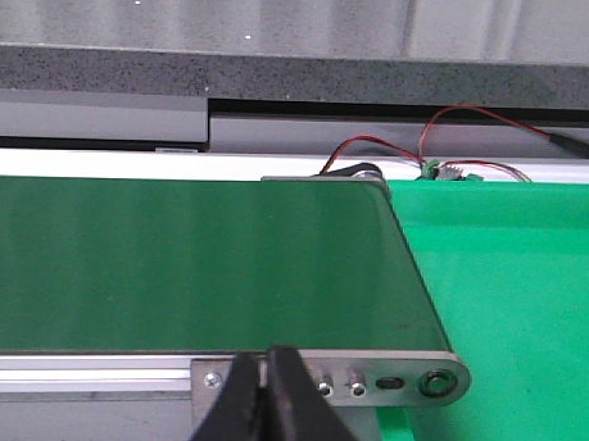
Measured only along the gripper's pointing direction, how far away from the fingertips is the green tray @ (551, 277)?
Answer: Around 28.8 cm.
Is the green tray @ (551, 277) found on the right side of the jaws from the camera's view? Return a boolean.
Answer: True
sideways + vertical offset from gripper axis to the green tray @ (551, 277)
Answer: Right: 18.8 cm, down: 10.9 cm.
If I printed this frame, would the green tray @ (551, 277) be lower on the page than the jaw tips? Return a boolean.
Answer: False.
